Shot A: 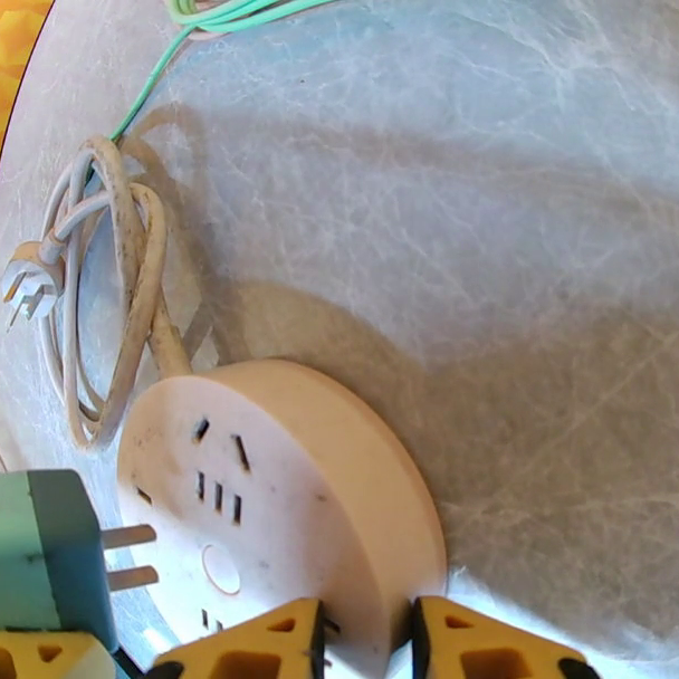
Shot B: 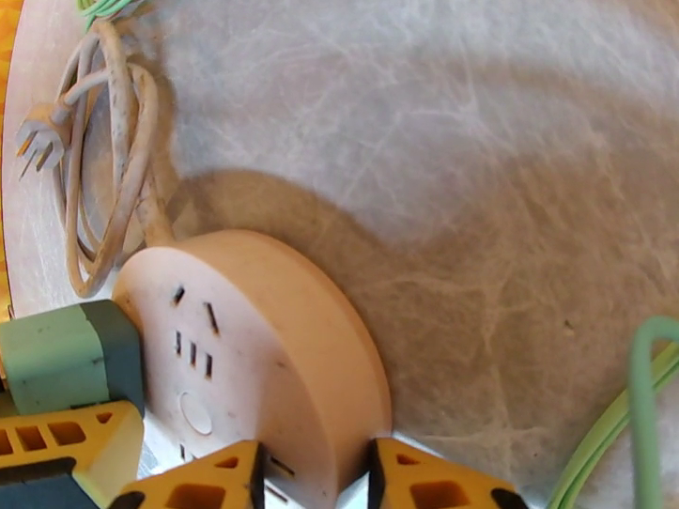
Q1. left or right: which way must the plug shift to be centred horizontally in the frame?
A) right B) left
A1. A)

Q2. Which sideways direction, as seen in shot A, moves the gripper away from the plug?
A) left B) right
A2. B)

